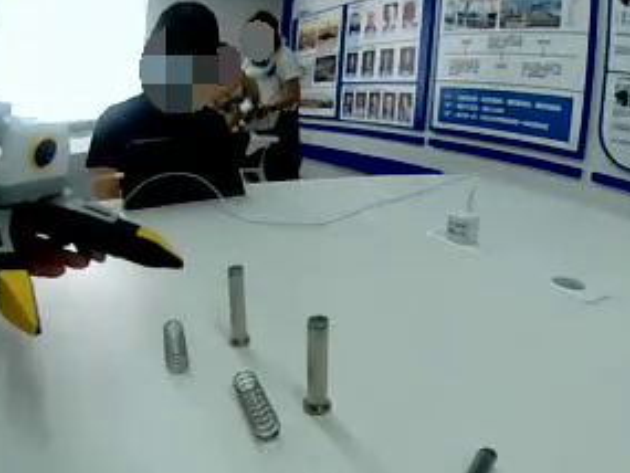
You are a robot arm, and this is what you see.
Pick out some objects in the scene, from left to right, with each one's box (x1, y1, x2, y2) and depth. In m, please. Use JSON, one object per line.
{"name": "black cap", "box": [144, 2, 221, 57], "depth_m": 0.871}
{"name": "metal spring", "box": [164, 320, 190, 374], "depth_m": 0.284}
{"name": "metal pin", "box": [228, 265, 250, 347], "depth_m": 0.325}
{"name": "metal spring", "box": [232, 369, 281, 440], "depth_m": 0.258}
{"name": "metal pin", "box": [303, 316, 332, 416], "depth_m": 0.262}
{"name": "white power adapter", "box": [447, 181, 480, 245], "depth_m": 0.602}

